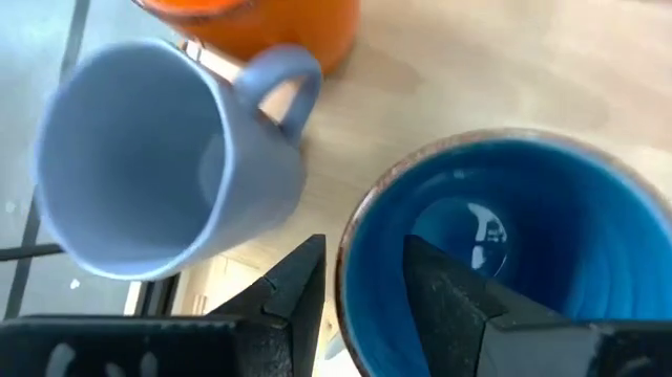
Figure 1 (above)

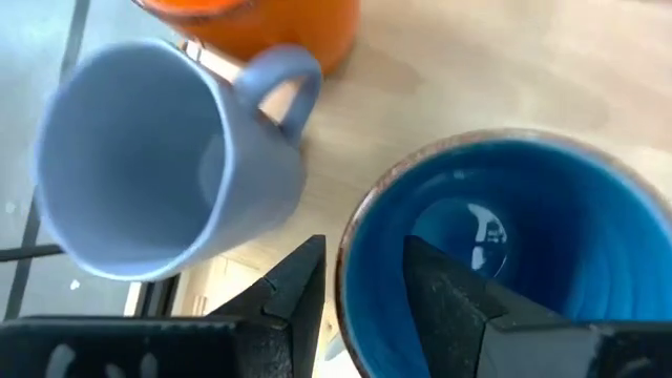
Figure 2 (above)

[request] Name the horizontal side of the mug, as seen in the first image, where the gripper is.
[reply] right
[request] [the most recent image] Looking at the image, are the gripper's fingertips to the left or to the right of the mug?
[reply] right
